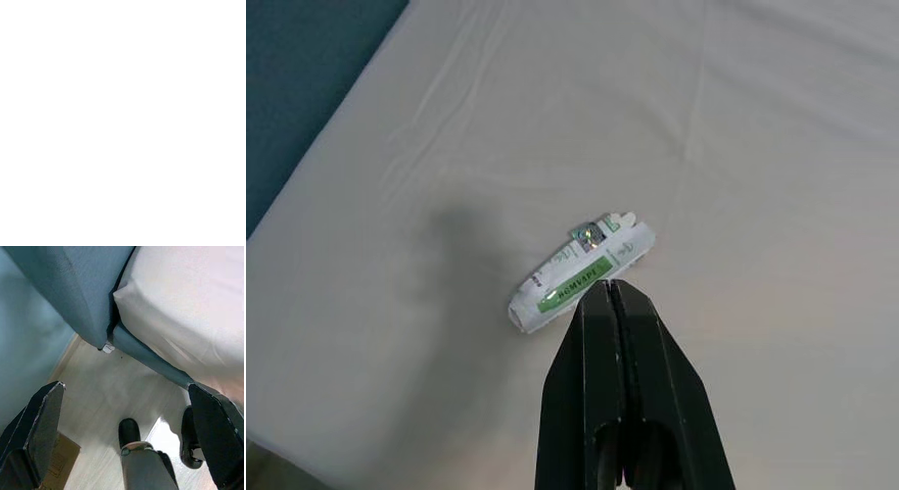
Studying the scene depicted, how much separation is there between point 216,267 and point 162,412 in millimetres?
498

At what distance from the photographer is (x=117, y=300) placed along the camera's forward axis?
35.9cm

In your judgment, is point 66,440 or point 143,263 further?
point 66,440

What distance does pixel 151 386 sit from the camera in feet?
2.317

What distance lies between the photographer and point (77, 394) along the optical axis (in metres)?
0.702

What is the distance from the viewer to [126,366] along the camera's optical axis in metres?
0.715

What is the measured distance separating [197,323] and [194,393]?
0.223 m

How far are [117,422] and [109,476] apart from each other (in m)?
0.173

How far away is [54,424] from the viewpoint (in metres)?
0.092

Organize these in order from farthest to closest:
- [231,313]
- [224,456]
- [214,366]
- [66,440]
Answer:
[66,440]
[214,366]
[231,313]
[224,456]

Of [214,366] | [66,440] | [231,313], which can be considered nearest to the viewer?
[231,313]

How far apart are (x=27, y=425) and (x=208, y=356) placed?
318mm

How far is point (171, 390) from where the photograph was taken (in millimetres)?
704

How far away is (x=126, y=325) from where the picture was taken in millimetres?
428

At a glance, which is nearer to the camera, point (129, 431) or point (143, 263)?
point (143, 263)

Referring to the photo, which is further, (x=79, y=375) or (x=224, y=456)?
(x=79, y=375)

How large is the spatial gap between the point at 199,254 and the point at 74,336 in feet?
1.358

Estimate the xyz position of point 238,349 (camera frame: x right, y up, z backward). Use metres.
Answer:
(0.163, 0.026, -0.296)

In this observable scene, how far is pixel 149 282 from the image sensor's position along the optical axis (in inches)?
12.05

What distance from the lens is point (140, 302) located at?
0.331 meters

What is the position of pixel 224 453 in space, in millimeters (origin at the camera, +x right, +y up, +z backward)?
(37, -31, -77)

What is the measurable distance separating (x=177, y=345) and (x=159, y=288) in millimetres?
103

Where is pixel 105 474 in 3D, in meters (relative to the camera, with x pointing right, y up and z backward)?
(-0.052, -0.346, -0.673)
